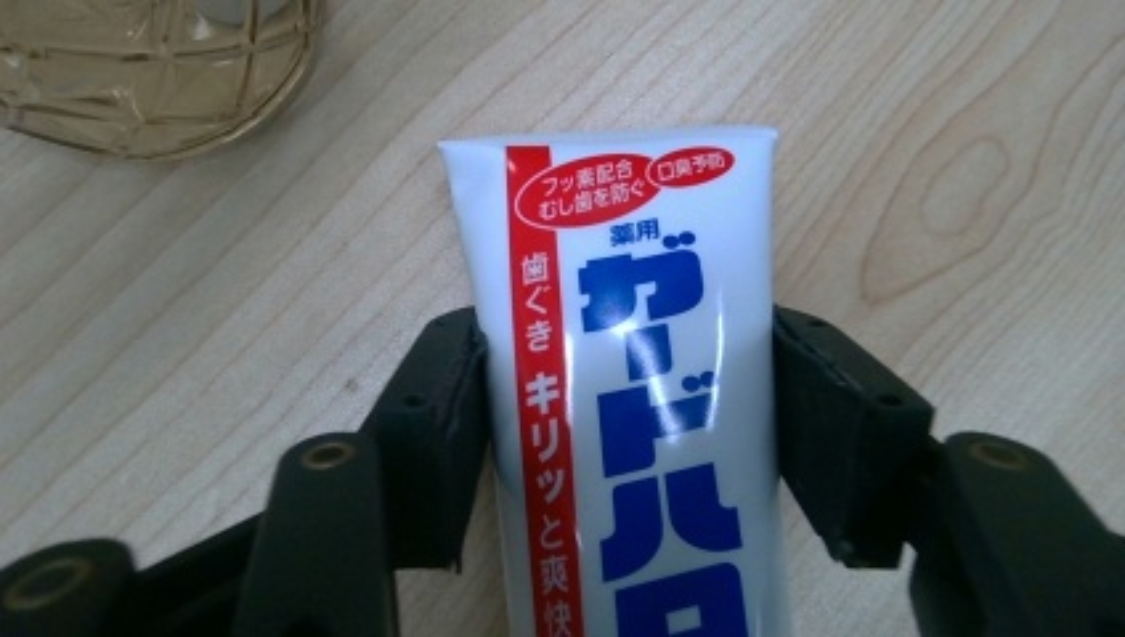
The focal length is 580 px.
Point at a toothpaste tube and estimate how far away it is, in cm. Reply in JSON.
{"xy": [614, 221], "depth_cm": 9.3}
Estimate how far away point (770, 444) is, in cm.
8.0
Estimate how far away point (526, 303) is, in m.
0.09
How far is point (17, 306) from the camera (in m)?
0.11
